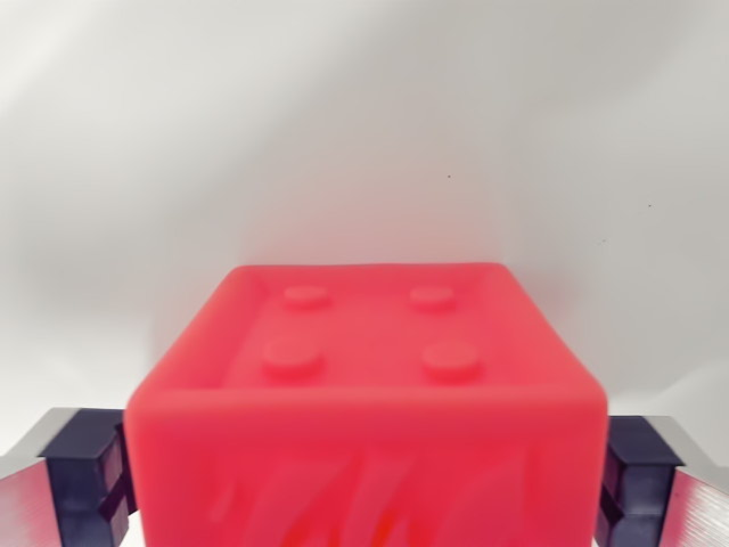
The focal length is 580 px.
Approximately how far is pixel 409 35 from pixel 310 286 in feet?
0.15

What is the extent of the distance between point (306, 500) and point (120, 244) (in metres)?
0.07

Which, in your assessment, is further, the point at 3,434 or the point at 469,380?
the point at 3,434

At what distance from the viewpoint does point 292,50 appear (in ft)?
0.33

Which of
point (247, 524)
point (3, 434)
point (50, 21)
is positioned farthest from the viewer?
point (3, 434)

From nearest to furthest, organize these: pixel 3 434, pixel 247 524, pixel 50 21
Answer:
pixel 247 524, pixel 50 21, pixel 3 434

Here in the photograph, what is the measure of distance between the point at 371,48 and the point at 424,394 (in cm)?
6.3

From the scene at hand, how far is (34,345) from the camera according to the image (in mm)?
118

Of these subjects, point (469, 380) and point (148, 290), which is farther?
point (148, 290)

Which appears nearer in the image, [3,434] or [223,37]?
[223,37]

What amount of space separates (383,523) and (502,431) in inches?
0.73

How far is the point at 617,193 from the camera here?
0.354 feet

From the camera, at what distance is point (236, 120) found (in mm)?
104

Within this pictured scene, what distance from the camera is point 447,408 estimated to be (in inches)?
2.62

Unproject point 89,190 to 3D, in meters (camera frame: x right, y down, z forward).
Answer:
(-0.053, -0.016, 0.108)

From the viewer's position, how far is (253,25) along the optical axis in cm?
9.9

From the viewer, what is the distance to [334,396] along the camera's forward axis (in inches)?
2.63

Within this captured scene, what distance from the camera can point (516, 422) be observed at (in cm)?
6.7

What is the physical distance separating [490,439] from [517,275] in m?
0.05

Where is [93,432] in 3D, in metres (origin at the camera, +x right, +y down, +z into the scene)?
(-0.044, 0.025, 0.092)

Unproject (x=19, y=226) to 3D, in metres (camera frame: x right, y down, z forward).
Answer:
(-0.067, -0.009, 0.110)

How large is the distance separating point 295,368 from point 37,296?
0.234ft

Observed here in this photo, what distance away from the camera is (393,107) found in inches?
4.07
